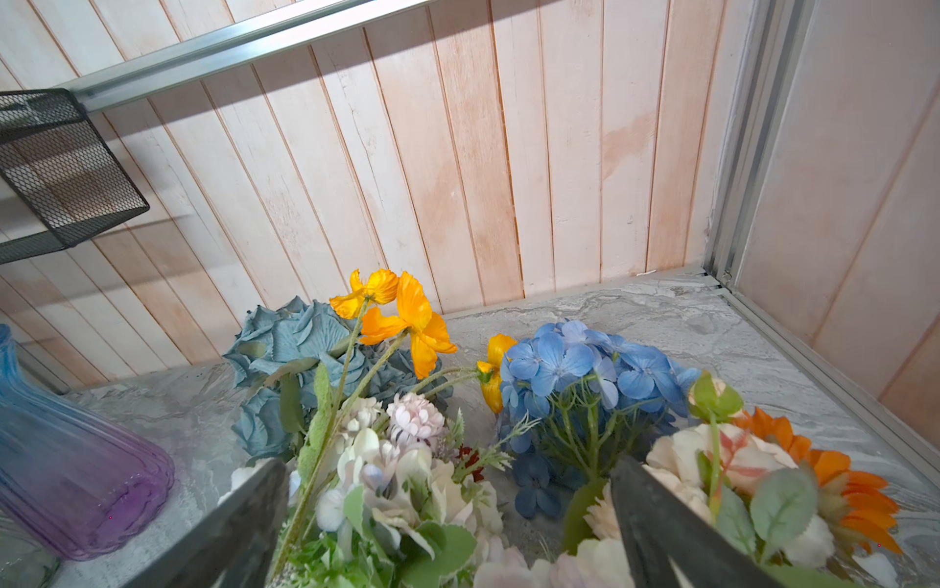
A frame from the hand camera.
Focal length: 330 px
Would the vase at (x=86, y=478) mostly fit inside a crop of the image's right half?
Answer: no
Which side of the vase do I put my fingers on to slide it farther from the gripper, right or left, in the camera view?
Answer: right
